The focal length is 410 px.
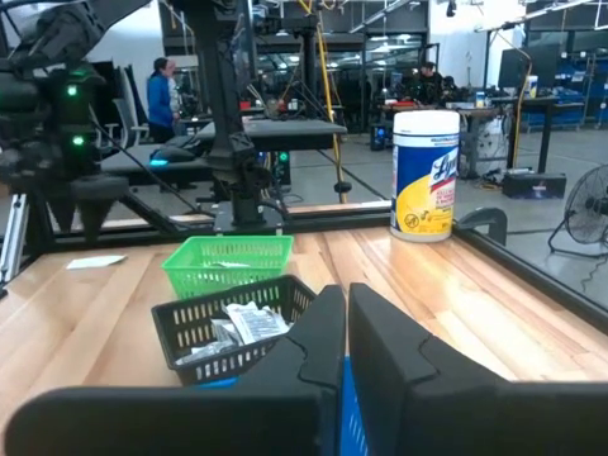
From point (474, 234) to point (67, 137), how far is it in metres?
0.61

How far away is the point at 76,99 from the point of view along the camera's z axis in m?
0.50

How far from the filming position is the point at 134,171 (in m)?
0.97

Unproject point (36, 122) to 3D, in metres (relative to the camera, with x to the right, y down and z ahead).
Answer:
(-0.309, -0.122, 0.474)

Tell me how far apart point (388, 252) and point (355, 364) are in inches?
23.01

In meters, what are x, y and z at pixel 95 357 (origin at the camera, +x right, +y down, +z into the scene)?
(-0.214, 0.134, 0.421)

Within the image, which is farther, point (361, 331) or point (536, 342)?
point (536, 342)

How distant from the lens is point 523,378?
365 mm

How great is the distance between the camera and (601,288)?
6.392ft

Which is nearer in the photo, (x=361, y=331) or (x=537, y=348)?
(x=361, y=331)

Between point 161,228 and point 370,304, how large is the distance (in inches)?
28.29

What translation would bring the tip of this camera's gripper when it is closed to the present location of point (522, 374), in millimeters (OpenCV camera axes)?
(189, 116, 261)

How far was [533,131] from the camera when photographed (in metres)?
4.49

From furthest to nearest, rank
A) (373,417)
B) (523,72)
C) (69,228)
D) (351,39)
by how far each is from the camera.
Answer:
1. (351,39)
2. (523,72)
3. (69,228)
4. (373,417)

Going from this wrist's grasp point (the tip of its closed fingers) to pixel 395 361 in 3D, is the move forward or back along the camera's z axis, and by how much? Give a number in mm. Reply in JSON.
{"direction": "back", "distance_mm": 44}

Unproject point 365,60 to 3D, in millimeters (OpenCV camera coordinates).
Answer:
(683, -1857, 4509)

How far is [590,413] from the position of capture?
34mm

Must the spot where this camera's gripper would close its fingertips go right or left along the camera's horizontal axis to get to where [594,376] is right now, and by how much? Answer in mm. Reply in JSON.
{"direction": "right", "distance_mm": 251}

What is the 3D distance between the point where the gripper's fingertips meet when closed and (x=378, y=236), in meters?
0.65

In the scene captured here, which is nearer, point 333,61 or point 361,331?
point 361,331

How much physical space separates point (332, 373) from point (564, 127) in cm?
560.4

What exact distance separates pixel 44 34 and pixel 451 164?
58.2cm

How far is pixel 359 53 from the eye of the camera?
4.50 meters

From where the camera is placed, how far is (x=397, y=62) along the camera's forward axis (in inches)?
181.10

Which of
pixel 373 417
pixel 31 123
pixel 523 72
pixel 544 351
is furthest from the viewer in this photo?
pixel 523 72

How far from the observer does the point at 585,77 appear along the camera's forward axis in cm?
437.2

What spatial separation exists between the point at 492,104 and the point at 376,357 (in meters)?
4.33
